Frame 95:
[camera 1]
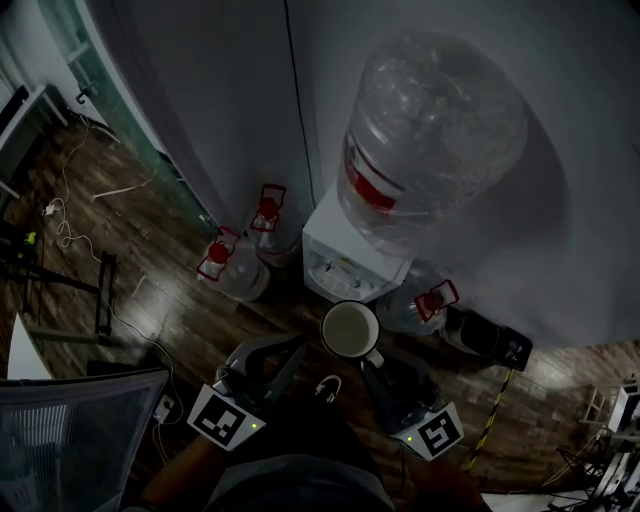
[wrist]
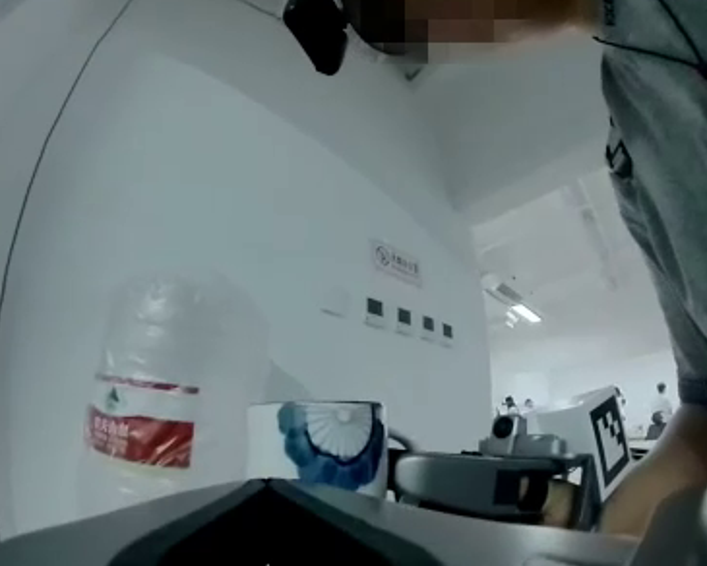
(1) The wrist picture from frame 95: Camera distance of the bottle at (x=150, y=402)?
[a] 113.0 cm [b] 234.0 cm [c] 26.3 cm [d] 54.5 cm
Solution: c
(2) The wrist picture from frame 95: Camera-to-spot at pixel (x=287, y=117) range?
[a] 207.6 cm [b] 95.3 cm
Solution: b
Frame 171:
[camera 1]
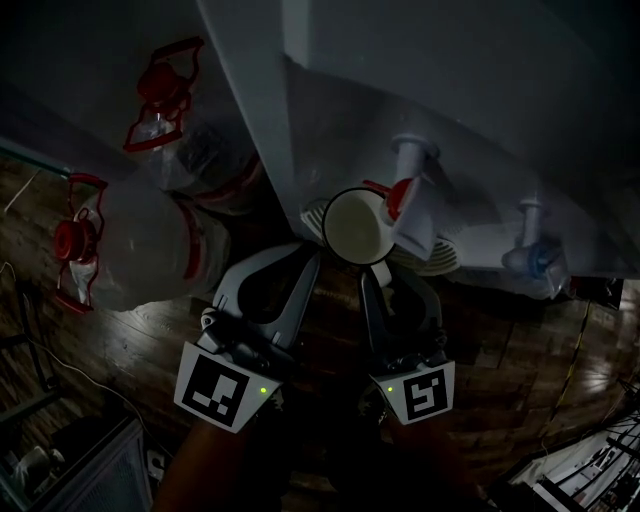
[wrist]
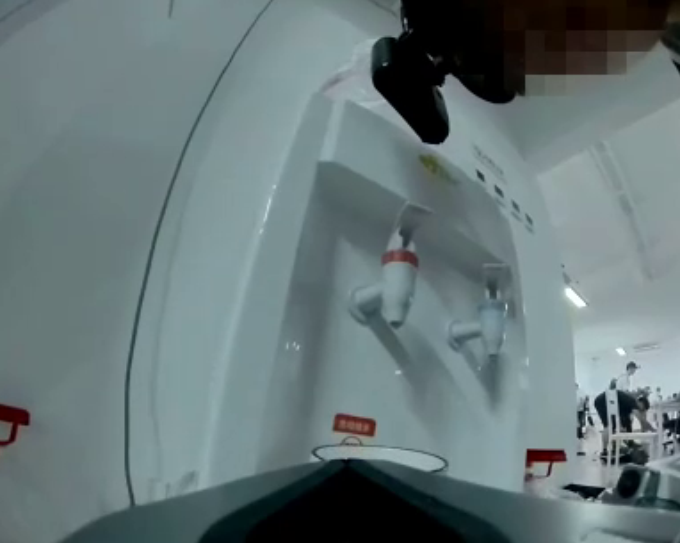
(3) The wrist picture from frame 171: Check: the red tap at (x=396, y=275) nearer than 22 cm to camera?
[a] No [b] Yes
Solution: b
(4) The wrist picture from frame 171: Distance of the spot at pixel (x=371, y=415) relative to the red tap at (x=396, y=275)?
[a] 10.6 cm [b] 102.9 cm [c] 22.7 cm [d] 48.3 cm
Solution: a
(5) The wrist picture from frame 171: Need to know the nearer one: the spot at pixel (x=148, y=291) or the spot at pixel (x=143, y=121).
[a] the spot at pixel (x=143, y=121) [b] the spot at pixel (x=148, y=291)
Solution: b
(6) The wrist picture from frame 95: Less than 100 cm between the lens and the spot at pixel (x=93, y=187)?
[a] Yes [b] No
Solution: a
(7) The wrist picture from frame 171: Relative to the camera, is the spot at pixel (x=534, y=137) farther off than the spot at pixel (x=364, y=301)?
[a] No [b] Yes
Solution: b
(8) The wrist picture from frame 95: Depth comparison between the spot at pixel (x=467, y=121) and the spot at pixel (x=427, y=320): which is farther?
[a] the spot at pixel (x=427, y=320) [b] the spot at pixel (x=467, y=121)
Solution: b
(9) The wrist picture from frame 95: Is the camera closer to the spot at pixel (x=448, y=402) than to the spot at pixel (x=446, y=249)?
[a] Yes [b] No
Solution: a
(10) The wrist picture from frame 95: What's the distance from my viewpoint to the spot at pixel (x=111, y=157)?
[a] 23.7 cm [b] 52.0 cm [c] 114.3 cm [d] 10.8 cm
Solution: b
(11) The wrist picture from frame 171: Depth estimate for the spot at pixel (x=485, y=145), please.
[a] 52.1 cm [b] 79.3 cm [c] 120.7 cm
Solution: c
